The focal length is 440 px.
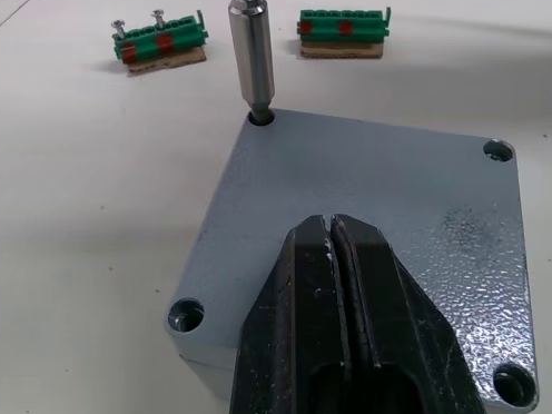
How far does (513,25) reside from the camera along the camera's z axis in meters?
0.244

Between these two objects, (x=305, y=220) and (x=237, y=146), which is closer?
(x=305, y=220)

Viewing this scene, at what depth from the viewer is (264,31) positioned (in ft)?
0.345

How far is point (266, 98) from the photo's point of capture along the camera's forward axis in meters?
0.118

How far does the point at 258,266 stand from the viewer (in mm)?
96

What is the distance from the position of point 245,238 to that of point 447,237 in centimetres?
4.7

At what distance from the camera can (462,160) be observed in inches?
4.57

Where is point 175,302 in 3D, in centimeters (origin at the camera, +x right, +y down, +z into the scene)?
(-2.1, 2.0, 9.2)

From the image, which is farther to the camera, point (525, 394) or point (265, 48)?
point (265, 48)

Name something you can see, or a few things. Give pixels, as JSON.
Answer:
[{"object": "flat square grey plastic lid", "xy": [375, 219]}]

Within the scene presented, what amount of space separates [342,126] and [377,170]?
18 mm

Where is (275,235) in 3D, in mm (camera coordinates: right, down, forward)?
(0, 6, 101)

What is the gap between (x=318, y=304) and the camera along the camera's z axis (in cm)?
6.7

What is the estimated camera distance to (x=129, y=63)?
226mm

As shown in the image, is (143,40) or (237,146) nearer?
(237,146)

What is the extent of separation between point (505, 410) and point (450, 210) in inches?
1.78

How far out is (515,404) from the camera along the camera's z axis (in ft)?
0.265

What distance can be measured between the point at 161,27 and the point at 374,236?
18.4cm
